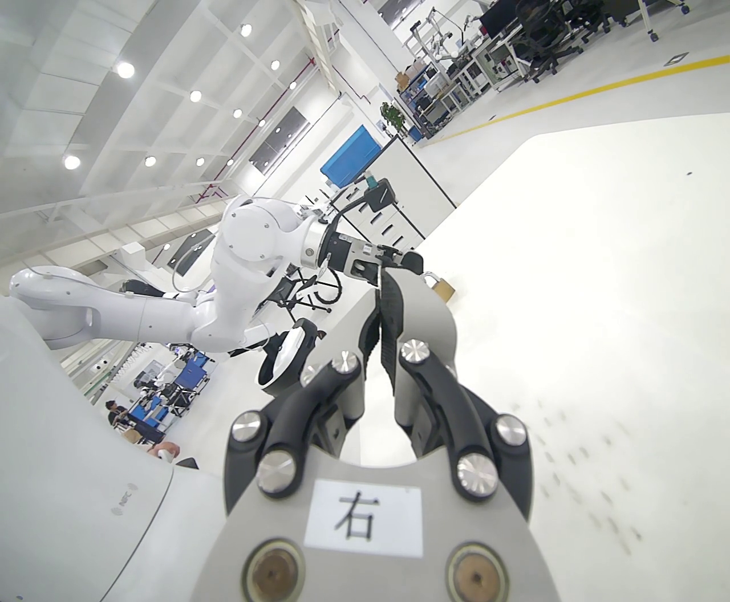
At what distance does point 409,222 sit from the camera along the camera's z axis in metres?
2.265

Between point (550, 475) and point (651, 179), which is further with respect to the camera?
point (651, 179)

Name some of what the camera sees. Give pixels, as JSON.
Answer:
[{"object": "padlock", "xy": [441, 286]}]

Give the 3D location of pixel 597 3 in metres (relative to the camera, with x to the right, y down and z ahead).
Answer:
(2.574, -3.088, 2.592)

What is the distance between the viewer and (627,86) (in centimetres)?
174.3

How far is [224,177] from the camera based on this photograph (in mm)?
5916

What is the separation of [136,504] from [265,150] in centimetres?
669.4

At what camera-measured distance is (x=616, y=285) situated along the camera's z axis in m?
0.236

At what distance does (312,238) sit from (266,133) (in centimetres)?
659.3

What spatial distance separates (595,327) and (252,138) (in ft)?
22.662

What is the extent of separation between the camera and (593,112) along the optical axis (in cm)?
186.4

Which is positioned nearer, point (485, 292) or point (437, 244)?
point (485, 292)

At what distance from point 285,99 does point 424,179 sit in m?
5.100

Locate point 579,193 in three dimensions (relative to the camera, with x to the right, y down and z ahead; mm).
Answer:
(290, -121, 353)

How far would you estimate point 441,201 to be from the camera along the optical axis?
2.244 m

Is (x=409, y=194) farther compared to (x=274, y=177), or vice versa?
(x=274, y=177)

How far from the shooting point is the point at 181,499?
1.089 ft

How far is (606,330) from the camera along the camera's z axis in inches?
8.61
